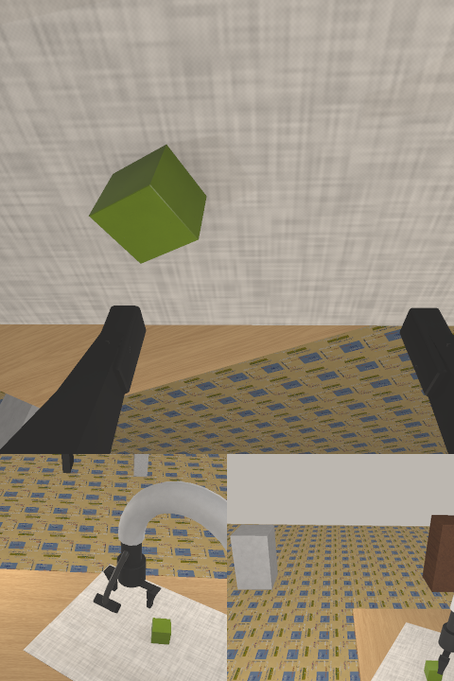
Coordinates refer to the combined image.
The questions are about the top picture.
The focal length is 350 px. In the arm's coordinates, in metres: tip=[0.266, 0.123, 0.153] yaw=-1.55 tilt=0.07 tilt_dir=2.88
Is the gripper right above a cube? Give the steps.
Cube: at (151, 206)
Where the gripper would land: (265, 140)
Gap right in the image ≈ -0.072 m
Gap up in the image ≈ -0.020 m
Image right, in the arm's axes = (cos(yaw), sin(yaw)) = (cos(-1.55), sin(-1.55)) = (0.021, -1.000)
Image up, in the arm's axes = (-sin(yaw), cos(yaw)) = (1.000, 0.021)
Move = gap right × image right + gap up × image up = -0.072 × (0.021, -1.000) + (-0.020) × (1.000, 0.021) = (-0.022, 0.072) m
New position = tip + move = (0.266, 0.123) + (-0.022, 0.072) = (0.244, 0.195) m
Distance to move = √((-0.022)² + 0.072²) = 0.075 m
Lined up (within 0.02 m)? 0.075 ≥ 0.02, so no
